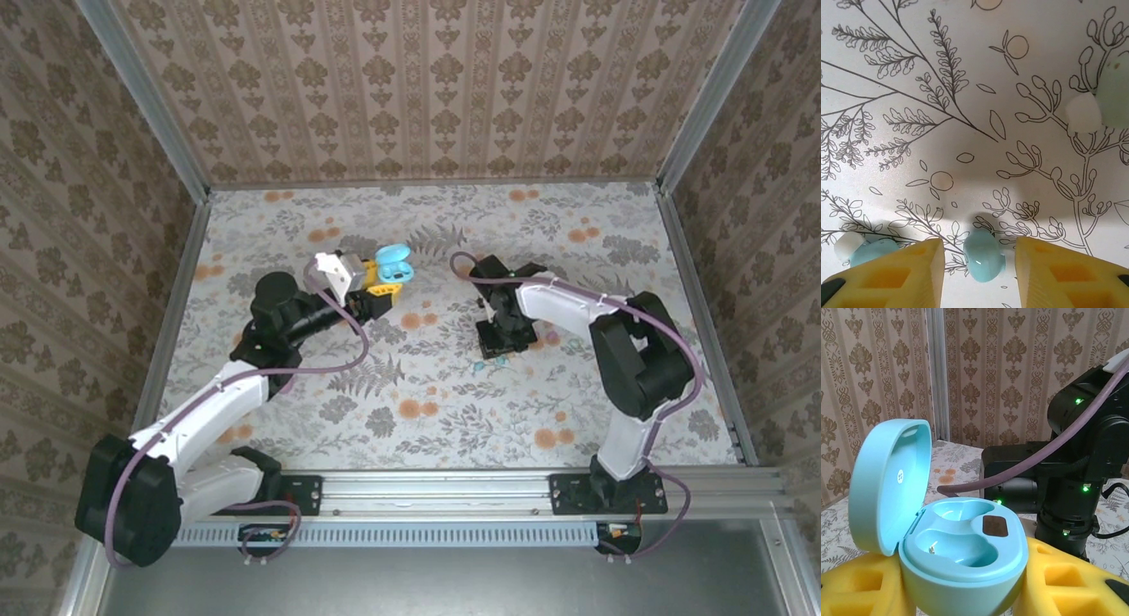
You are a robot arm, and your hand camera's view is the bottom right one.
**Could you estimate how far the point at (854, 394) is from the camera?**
23.2 inches.

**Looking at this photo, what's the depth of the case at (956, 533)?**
3.2 inches.

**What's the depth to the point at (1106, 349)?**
24.0 inches.

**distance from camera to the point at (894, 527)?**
3.2 inches.

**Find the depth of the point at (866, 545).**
2.5 inches.

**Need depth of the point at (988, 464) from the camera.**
9.5 inches.

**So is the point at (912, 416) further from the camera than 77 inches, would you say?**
No.

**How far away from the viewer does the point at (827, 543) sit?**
17.7 inches.

